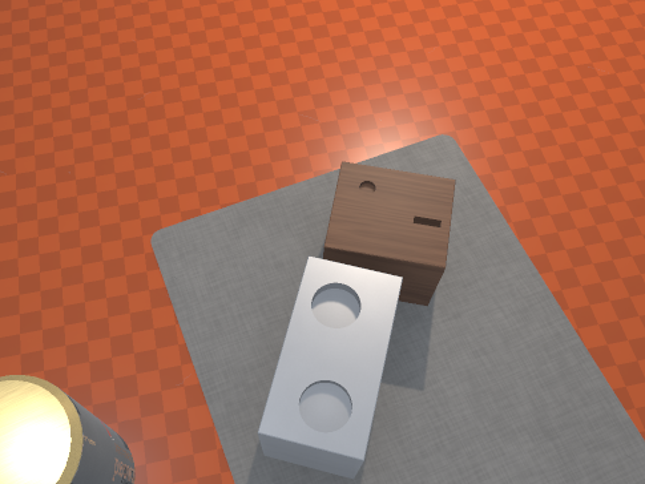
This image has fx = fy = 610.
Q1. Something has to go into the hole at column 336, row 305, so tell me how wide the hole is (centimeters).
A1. About 2.9 centimeters.

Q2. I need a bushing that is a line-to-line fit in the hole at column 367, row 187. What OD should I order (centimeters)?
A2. About 1.1 centimeters.

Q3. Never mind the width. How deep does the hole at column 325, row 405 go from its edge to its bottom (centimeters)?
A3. About 0.5 centimeters.

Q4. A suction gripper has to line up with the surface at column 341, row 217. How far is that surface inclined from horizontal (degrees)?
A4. About 0 deg.

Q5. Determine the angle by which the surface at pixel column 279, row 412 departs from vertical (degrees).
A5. About 90 deg.

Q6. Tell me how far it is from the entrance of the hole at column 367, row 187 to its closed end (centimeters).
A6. About 0.3 centimeters.

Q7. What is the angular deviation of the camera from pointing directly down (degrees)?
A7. About 30 deg.

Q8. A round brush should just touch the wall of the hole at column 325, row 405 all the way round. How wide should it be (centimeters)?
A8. About 2.9 centimeters.

